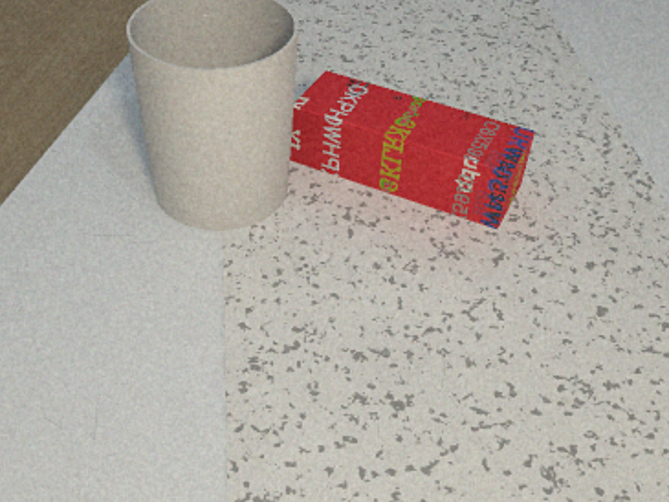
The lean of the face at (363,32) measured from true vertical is 90°.
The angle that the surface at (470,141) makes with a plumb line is 90°.
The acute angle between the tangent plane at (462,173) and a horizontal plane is 90°.
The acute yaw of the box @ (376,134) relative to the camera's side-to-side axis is 26°.
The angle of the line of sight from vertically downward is 47°.
